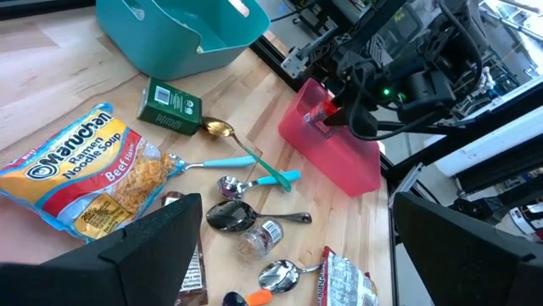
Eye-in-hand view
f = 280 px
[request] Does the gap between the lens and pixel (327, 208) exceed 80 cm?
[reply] no
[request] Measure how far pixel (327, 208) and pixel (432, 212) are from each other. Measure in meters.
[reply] 0.466
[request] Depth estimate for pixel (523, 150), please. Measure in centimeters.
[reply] 391.3
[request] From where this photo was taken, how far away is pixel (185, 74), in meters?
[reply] 0.456
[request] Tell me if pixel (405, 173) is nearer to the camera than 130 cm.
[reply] yes
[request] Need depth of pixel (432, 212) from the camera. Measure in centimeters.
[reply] 8.6
